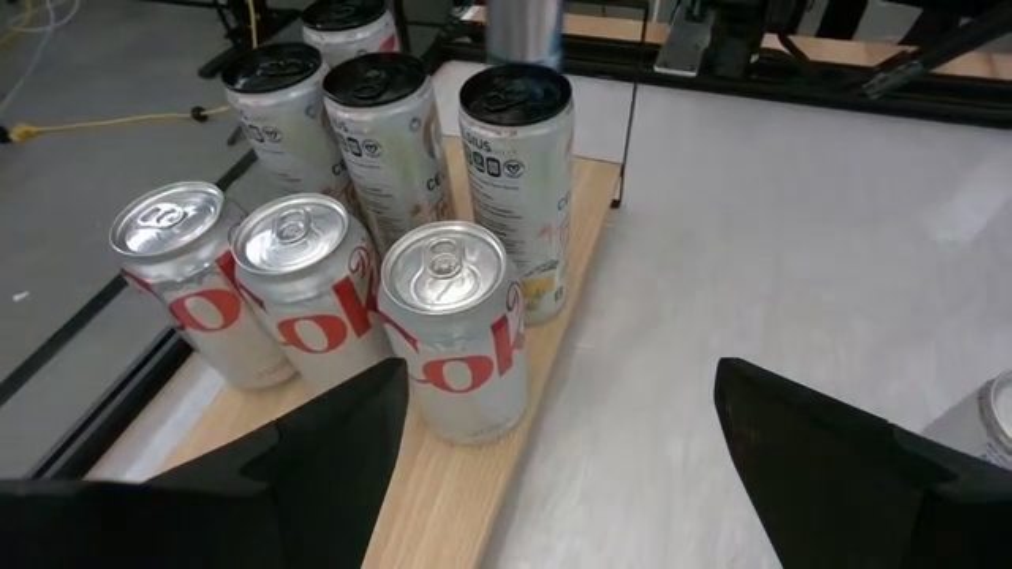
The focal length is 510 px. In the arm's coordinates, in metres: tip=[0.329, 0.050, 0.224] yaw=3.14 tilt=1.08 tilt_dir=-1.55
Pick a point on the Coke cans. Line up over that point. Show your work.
Coke cans: at (459, 324)
Going straight down, the gripper lands: below the picture
Gap right in the picture ≈ -0.034 m
Gap up in the picture ≈ 0.072 m
Picture right, in the arm's axes = (cos(yaw), sin(yaw)) = (cos(3.14), sin(3.14)) = (-1.000, 0.002)
Picture up, in the arm's axes = (-sin(yaw), cos(yaw)) = (-0.002, -1.000)
Move = gap right * picture right + gap up * picture up = -0.034 * (-1.000, 0.002) + 0.072 * (-0.002, -1.000) = (0.034, -0.072) m
Target = tip + move = (0.329, 0.050) + (0.034, -0.072) = (0.363, -0.022) m
Distance to move = sqrt(0.034^2 + (-0.072)^2) = 0.080 m
Lined up before moving (within 0.02 m)? 0.080 >= 0.02, so no
